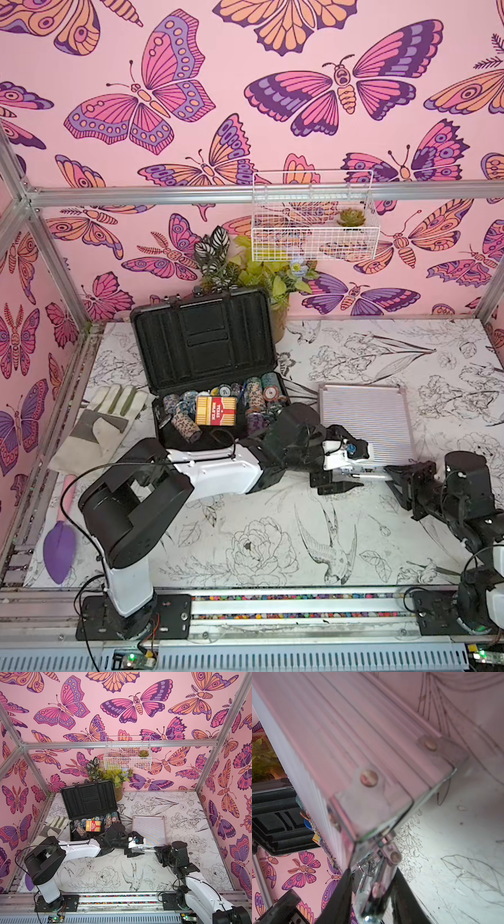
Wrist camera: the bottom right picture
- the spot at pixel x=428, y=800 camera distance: 100 mm
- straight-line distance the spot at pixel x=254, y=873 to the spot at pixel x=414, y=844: 968 mm
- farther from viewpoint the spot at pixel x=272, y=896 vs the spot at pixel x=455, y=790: the spot at pixel x=272, y=896
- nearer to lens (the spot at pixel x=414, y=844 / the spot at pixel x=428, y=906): the spot at pixel x=414, y=844
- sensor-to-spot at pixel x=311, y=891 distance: 744 mm
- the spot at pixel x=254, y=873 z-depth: 727 mm
